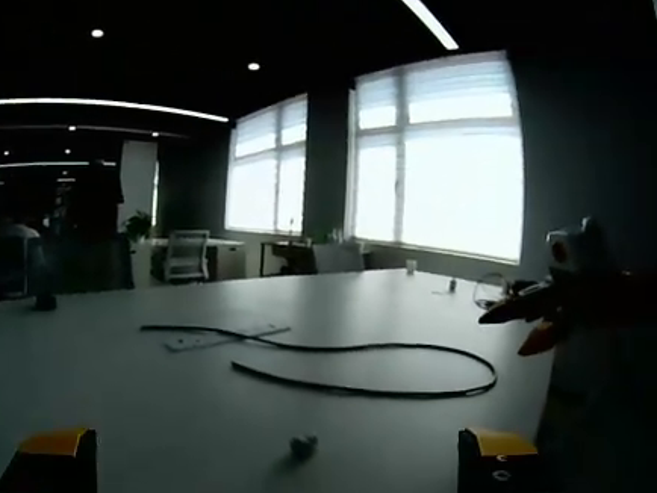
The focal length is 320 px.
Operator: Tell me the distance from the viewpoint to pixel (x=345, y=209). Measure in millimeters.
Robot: 3373 mm
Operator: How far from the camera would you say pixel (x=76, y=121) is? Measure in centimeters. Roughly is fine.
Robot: 394 cm
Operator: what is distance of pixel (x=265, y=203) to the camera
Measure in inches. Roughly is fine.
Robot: 177 in
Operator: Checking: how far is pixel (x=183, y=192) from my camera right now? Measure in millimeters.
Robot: 6233 mm
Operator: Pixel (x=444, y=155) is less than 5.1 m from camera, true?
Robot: yes
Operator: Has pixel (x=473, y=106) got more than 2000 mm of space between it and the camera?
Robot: yes
